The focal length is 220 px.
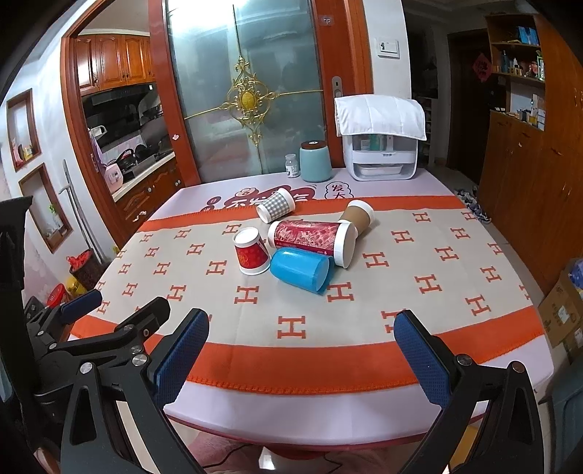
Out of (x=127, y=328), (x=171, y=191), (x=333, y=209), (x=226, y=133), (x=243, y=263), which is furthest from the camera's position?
(x=171, y=191)

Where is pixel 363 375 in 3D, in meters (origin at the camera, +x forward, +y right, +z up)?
(0.273, 0.089, -0.178)

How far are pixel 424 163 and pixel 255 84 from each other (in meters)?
2.95

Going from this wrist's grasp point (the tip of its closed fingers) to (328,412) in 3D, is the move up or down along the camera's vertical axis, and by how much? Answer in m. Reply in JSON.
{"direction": "down", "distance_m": 0.180}

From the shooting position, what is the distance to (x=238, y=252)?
43.5cm

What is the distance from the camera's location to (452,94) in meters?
1.97

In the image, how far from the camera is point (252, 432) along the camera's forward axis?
0.736 ft

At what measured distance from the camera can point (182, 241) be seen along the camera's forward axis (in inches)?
23.28

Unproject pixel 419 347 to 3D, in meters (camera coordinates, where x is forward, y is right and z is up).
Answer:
(0.086, 0.055, -0.045)

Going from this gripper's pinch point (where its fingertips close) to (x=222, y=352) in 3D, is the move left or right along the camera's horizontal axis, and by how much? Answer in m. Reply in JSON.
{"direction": "left", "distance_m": 0.131}

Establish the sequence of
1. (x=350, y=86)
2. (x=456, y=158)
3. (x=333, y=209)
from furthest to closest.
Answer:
1. (x=456, y=158)
2. (x=350, y=86)
3. (x=333, y=209)

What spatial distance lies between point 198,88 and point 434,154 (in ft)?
10.54

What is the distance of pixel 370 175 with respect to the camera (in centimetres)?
73.3

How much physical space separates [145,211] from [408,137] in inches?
73.33

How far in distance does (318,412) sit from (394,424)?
0.348 feet

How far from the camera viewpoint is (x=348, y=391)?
0.26 meters

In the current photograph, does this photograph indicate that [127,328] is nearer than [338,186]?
Yes

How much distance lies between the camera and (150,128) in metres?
1.82

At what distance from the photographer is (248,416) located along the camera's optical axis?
0.24 metres

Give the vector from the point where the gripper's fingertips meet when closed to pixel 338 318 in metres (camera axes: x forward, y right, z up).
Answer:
(0.226, 0.060, -0.076)

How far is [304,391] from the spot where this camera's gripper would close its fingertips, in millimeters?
210

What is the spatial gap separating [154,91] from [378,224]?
2.78 meters

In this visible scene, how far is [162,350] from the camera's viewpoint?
0.251ft

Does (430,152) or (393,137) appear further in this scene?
(430,152)

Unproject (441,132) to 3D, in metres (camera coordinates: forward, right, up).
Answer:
(2.441, 2.016, 1.696)

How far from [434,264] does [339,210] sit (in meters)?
0.30

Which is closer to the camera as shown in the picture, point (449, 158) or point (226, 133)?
point (226, 133)
